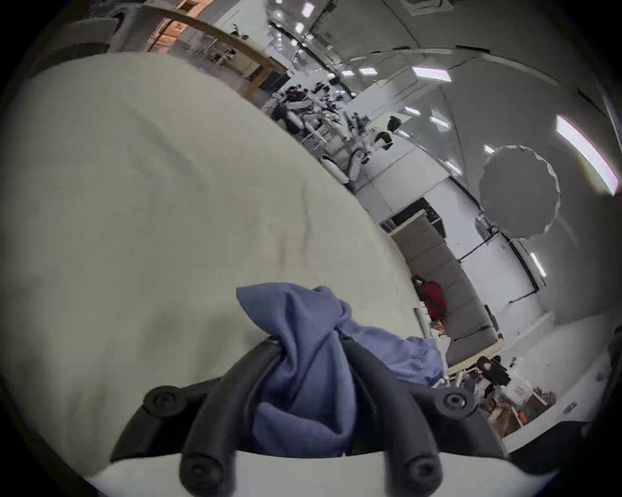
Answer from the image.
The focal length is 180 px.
The camera is separated from the spot at pixel 307,195 by 45.4 cm.
The camera is separated from the spot at pixel 356,294 by 35.2 cm.
The camera is separated from the spot at pixel 302,176 by 53.1 cm.
The camera is separated from the spot at pixel 362,299 by 36.1 cm.
The camera is separated from the spot at pixel 387,151 by 336.7 cm.
